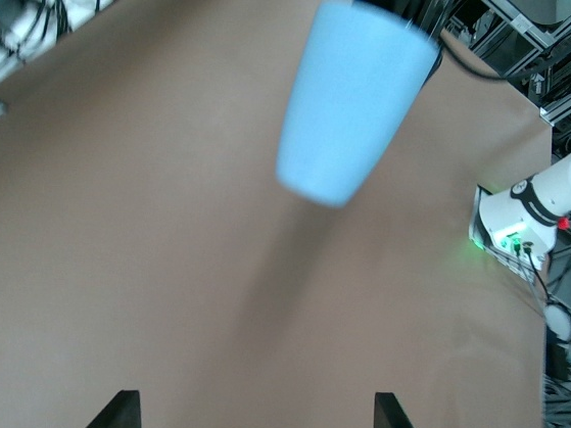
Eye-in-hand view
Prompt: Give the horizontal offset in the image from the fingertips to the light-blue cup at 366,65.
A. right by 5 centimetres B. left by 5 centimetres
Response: A

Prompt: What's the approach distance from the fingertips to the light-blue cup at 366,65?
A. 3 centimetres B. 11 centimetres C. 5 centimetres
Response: C

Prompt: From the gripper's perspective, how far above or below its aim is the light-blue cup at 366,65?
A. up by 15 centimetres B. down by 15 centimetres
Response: A

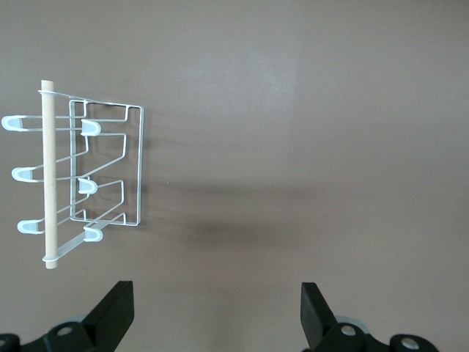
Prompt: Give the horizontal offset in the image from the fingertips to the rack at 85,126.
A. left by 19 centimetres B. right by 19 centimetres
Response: A

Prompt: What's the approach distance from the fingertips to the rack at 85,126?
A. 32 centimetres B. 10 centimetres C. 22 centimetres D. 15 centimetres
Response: C

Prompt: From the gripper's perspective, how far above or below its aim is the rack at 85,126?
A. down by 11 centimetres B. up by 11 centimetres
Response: B

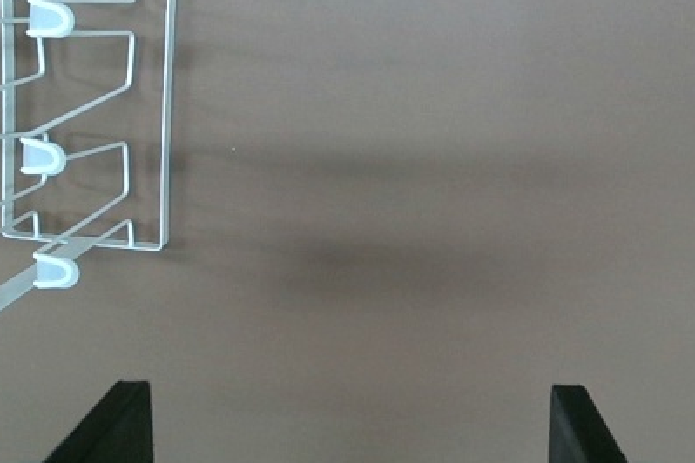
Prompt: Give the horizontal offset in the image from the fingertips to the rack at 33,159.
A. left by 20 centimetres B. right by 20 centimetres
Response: A

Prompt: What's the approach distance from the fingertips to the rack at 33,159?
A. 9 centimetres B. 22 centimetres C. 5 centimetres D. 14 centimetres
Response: B

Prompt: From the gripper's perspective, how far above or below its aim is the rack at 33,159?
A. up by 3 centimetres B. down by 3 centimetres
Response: A

